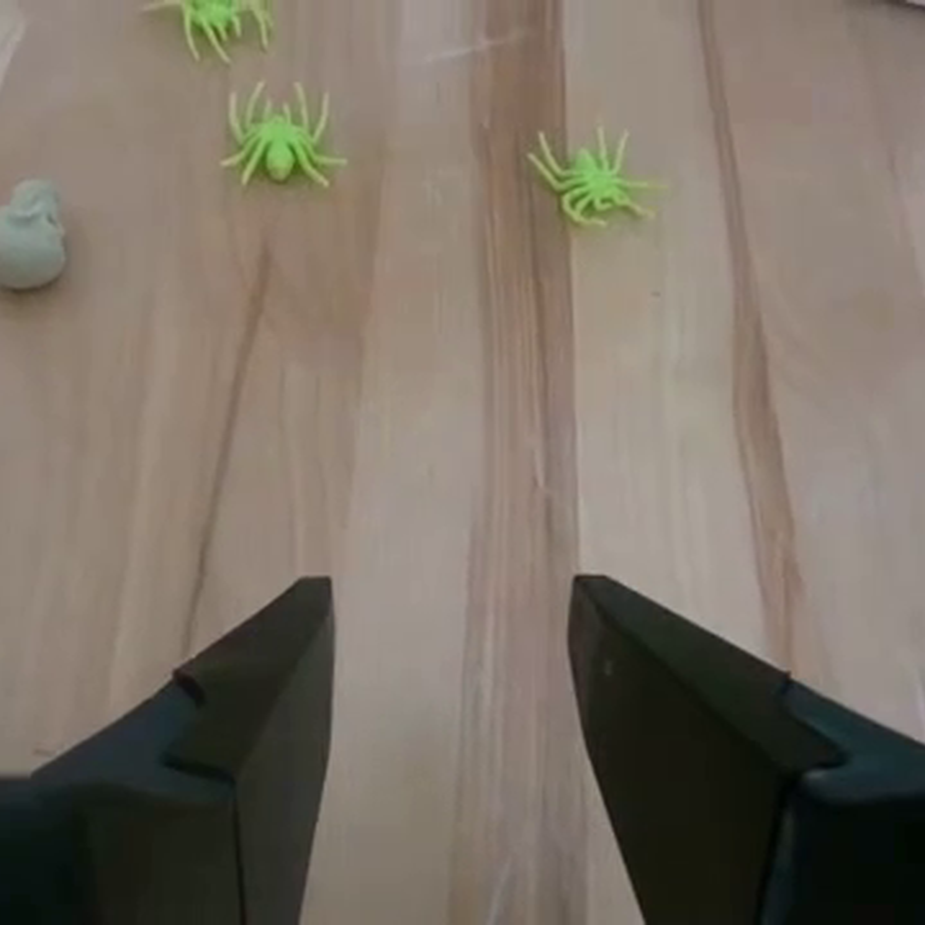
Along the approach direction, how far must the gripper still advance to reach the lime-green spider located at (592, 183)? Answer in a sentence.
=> Looking down the gripper's axis, the fingertips are behind the lime-green spider located at (592, 183) by 12.5 cm.
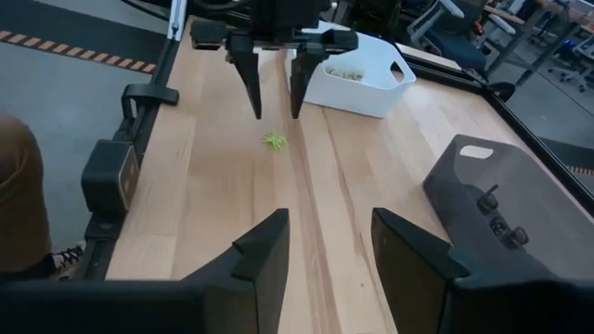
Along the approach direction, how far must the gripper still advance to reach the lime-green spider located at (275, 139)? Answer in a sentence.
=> Looking down the gripper's axis, the fingertips are behind the lime-green spider located at (275, 139) by 28.9 cm.
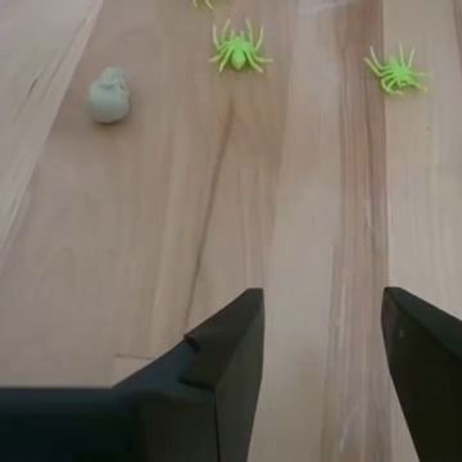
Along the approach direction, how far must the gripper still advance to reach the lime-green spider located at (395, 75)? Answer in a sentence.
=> Looking down the gripper's axis, the fingertips are behind the lime-green spider located at (395, 75) by 12.4 cm.
